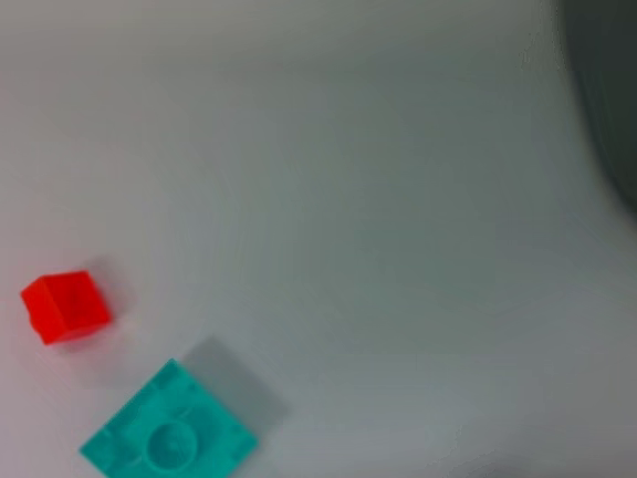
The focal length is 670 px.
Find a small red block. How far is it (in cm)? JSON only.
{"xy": [64, 303], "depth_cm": 17.3}
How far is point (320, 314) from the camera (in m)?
0.194
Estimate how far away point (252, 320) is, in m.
0.191
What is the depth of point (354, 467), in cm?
18.7
